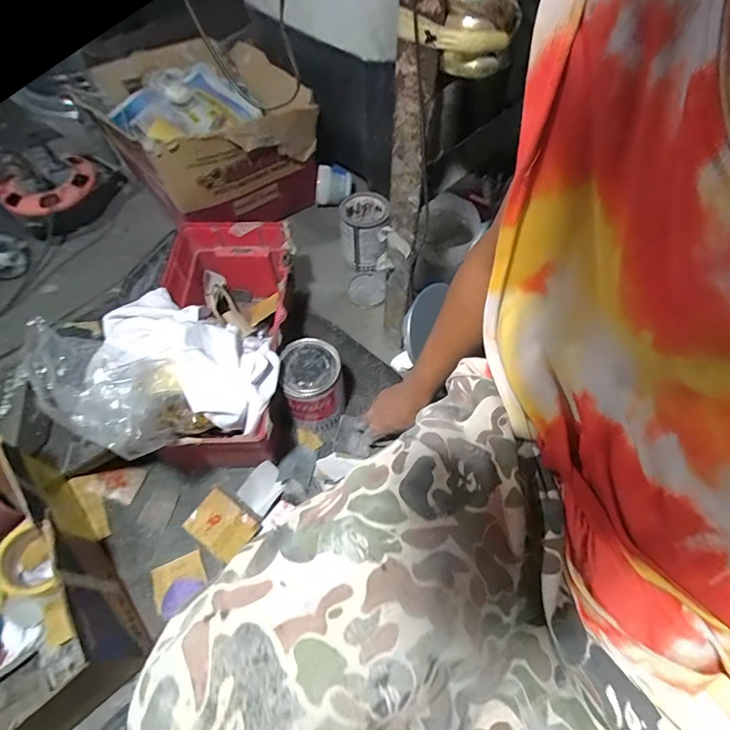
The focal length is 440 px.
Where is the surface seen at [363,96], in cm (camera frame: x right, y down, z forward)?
(-0.2, -51.0, 83.1)

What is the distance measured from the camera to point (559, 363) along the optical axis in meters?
0.33

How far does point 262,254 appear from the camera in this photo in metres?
0.83

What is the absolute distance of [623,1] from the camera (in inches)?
7.13

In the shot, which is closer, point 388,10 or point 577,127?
point 577,127

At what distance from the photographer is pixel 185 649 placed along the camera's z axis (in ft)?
0.69

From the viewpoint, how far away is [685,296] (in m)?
0.20

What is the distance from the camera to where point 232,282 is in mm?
853

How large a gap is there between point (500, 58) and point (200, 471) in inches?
26.82

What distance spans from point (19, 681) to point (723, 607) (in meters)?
0.75

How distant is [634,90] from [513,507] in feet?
0.82

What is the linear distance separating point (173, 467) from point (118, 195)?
676mm

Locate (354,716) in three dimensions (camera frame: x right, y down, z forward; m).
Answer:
(-0.005, 0.170, 0.212)

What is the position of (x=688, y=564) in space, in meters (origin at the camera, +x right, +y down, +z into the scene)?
(0.205, 0.127, 0.277)

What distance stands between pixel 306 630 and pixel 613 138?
0.931 feet

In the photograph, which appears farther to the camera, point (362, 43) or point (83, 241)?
point (83, 241)

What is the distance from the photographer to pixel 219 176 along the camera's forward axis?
33.15 inches

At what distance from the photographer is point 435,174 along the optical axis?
0.58m

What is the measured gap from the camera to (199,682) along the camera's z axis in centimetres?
19.8

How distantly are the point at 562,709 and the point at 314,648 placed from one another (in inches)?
9.55

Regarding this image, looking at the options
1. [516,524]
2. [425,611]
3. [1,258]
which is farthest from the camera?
[1,258]

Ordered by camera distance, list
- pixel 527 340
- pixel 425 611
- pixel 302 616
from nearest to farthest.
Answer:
pixel 302 616 < pixel 425 611 < pixel 527 340
